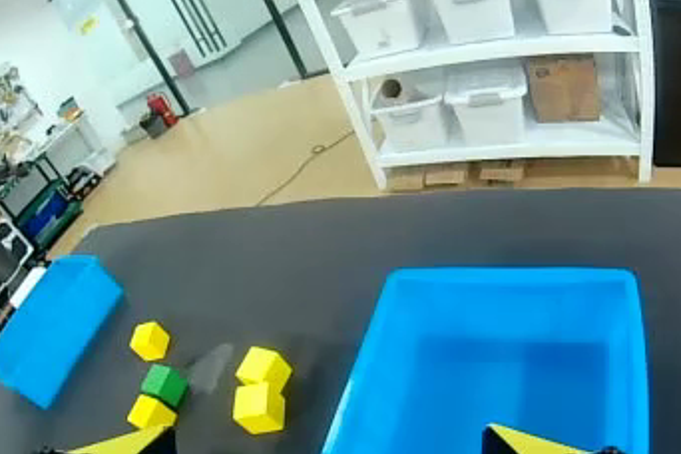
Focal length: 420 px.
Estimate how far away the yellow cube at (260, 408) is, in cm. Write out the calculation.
Real size ≈ 4.0 cm
Edge pixels: (233, 408), (283, 408)
Apparent size = 283 - 233 = 50 px
Distance = focal length × real size / apparent size = 420 × 4.0 / 50 = 33.6 cm
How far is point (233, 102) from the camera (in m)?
3.611
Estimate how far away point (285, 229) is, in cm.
51.9
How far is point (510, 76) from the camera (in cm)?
130.4
